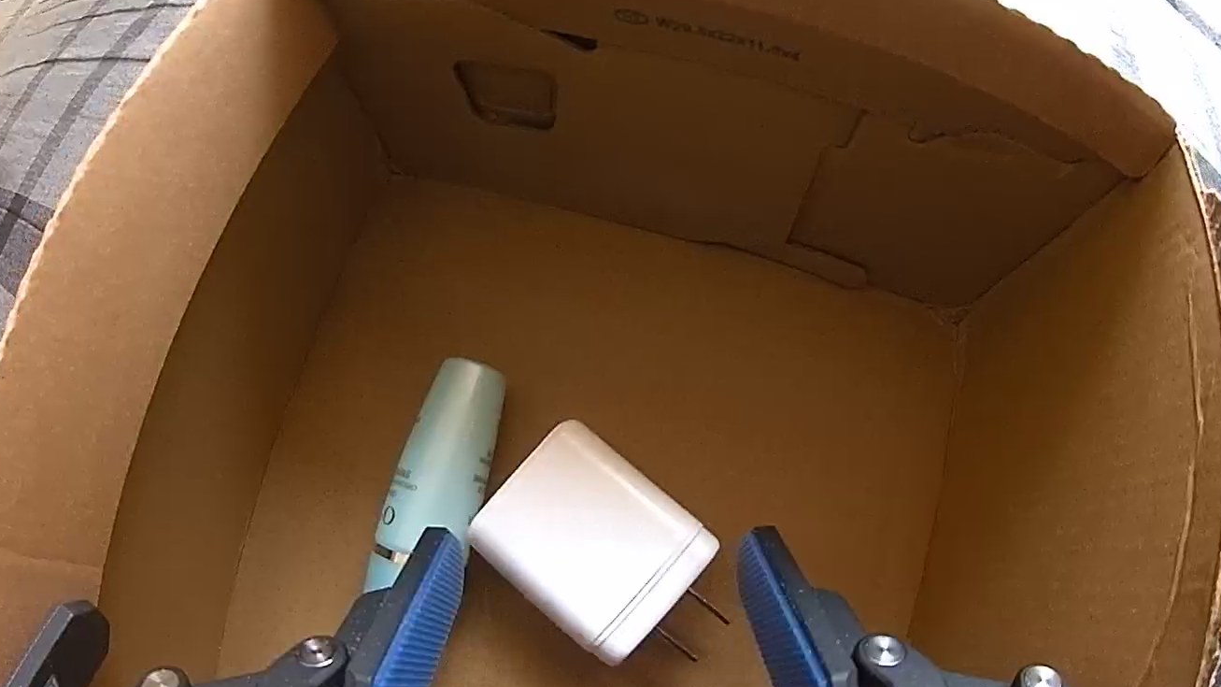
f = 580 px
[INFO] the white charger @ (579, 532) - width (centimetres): 5
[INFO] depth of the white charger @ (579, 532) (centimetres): 13
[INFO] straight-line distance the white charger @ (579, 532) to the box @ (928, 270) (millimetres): 127
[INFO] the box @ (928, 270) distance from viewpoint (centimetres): 15
